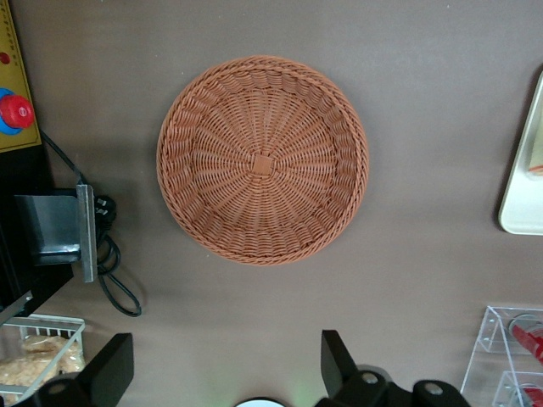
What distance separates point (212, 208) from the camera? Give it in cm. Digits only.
51.5
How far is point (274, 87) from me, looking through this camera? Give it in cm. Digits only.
45.6
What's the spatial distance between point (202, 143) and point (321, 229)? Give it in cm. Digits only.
21.9
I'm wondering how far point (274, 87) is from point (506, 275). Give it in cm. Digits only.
49.4
